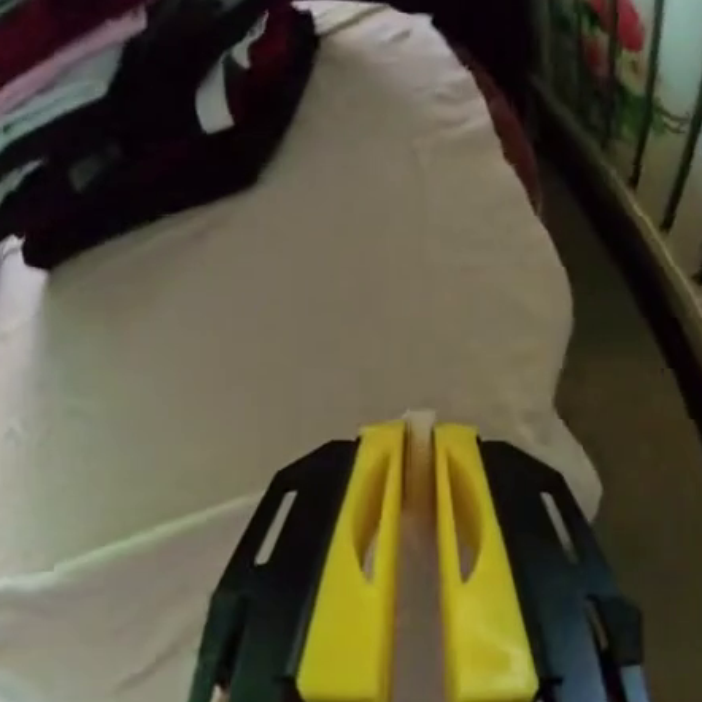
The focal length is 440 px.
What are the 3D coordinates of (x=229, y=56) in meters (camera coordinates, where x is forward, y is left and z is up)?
(0.423, 0.134, 0.316)

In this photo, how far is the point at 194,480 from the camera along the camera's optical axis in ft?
1.109

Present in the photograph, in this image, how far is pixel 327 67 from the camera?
55.6 cm

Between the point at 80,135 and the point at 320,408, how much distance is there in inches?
18.57

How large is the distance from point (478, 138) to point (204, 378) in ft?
1.092

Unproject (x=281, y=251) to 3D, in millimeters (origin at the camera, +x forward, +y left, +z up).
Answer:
(415, 65, 93)

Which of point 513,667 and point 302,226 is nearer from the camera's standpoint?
point 513,667

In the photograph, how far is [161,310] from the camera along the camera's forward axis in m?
0.449

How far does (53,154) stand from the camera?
491mm

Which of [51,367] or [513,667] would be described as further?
[51,367]

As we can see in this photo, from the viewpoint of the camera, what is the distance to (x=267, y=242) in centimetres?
42.9

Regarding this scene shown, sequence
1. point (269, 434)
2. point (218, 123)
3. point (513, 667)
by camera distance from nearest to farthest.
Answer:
point (513, 667), point (269, 434), point (218, 123)

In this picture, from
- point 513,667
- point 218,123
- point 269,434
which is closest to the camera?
point 513,667

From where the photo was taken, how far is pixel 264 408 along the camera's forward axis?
1.124 feet

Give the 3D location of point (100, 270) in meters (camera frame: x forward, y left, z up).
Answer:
(0.538, 0.325, 0.113)

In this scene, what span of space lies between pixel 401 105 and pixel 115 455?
17.96 inches

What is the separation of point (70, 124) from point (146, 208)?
0.490 ft

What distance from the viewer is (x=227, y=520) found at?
1.023 ft

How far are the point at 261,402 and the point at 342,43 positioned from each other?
0.529 m

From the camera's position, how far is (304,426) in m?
0.322

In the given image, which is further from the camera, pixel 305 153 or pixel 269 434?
pixel 305 153

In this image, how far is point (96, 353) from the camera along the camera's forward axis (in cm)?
46.5

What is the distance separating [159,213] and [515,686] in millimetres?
602
